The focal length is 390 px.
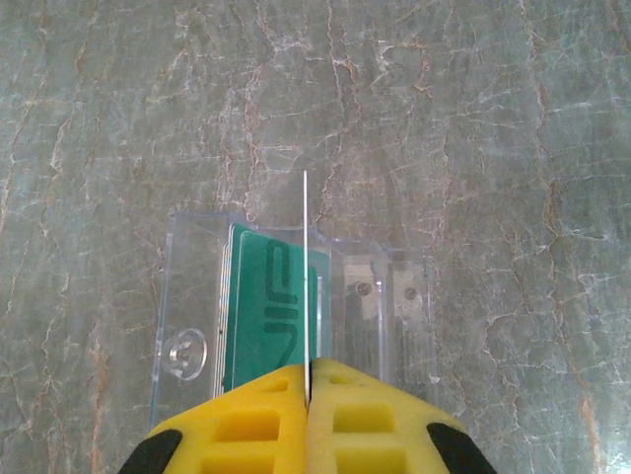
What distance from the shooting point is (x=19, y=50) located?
1.039 ft

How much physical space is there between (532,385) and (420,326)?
6.1 cm

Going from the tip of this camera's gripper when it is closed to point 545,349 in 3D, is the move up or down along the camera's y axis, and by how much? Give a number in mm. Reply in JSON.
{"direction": "down", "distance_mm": 22}

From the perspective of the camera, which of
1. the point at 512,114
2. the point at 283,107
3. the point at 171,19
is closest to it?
the point at 512,114

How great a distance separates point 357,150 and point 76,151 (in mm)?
204

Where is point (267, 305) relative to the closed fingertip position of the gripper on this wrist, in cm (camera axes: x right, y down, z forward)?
(-1.7, -1.0, 4.8)

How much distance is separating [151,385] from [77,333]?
63 mm

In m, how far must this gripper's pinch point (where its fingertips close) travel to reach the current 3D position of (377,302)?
0.13

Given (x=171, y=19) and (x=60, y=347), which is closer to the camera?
(x=60, y=347)

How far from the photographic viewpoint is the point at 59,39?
31.2 cm

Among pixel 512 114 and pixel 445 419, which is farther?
pixel 512 114

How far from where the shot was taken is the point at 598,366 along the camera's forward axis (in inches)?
7.45

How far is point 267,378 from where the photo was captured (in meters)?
0.08

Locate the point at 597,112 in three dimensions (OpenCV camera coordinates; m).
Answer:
(0.164, -0.072, 0.220)

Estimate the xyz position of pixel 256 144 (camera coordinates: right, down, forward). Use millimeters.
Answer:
(-35, -61, 254)

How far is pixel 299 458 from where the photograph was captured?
0.183ft

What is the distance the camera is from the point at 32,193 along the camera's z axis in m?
0.28

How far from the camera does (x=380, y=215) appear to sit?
0.747ft

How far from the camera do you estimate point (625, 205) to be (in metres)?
0.20

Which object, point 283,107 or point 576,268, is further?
point 283,107

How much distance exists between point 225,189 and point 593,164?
0.21m

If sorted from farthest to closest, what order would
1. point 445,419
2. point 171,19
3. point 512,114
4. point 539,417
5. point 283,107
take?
point 171,19 > point 283,107 > point 512,114 > point 539,417 > point 445,419

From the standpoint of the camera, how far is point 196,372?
225mm

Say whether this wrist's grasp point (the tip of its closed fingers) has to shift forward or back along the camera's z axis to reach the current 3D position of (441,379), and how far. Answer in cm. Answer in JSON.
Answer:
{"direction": "forward", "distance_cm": 10.7}

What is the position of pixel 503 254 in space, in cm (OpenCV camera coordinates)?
(10.5, 0.9, 21.0)

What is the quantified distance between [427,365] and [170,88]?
0.25m

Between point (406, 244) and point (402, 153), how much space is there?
0.06 m
